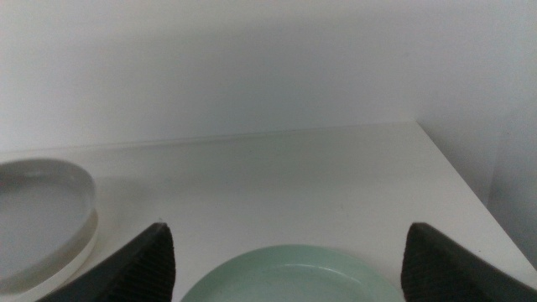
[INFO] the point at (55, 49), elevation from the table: 16.9 cm.
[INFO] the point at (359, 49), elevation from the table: 13.1 cm.
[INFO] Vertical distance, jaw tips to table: 17.8 cm.
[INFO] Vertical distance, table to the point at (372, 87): 6.9 cm.
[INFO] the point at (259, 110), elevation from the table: 4.4 cm.
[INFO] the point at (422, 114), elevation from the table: 1.5 cm.
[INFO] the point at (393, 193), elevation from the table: 0.0 cm.
